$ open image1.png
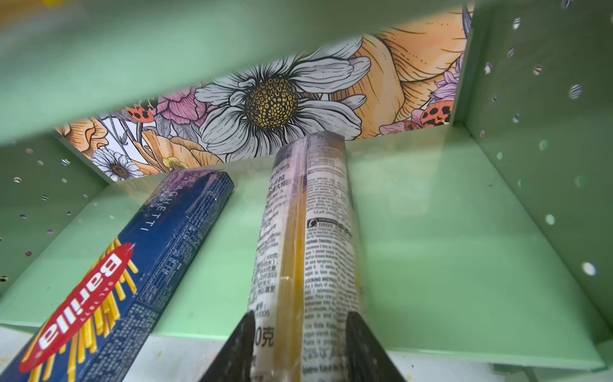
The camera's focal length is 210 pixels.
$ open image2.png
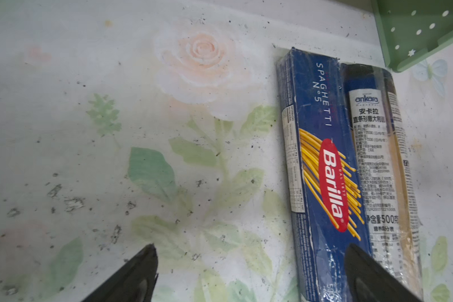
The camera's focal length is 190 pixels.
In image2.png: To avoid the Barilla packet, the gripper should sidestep left.
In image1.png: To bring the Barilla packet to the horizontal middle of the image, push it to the right.
